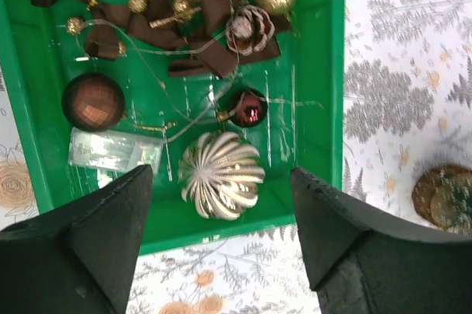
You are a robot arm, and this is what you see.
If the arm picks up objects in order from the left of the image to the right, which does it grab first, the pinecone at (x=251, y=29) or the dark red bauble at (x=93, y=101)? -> the dark red bauble
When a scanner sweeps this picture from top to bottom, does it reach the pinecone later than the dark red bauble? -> no
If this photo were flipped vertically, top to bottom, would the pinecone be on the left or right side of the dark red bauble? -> right
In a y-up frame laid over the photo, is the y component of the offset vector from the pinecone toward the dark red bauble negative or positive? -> negative
